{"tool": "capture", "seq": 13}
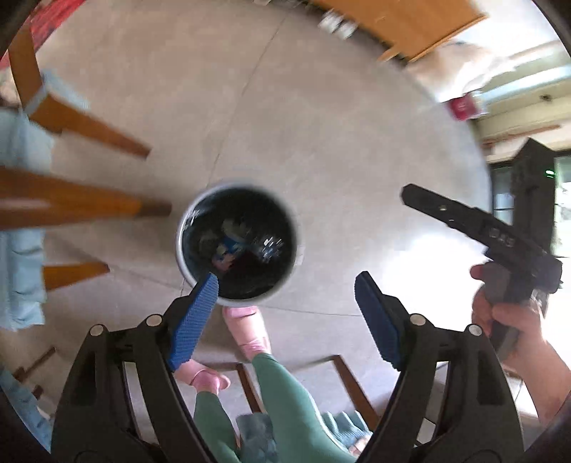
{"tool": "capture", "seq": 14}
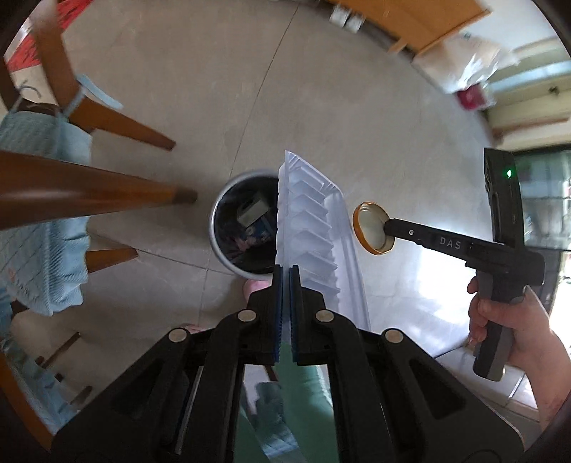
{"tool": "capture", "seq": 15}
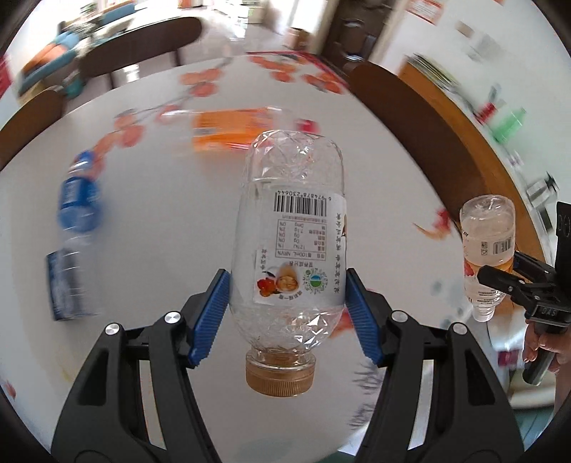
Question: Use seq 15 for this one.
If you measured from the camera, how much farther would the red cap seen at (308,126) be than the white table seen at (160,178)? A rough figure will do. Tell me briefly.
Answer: Just about 8 cm.

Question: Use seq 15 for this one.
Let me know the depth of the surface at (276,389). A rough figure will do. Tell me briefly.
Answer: 9 cm.

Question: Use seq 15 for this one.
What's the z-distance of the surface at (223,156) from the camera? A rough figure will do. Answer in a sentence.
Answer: The depth is 30 cm.

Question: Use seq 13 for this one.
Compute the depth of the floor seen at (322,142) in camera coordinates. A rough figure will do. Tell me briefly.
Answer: About 68 cm.

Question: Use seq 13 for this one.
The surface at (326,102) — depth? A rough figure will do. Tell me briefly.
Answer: 69 cm or so.

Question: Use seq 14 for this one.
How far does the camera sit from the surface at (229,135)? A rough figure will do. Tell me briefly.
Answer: Somewhere near 66 cm.

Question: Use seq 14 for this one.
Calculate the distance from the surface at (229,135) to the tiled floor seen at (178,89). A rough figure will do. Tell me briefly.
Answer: About 29 cm apart.

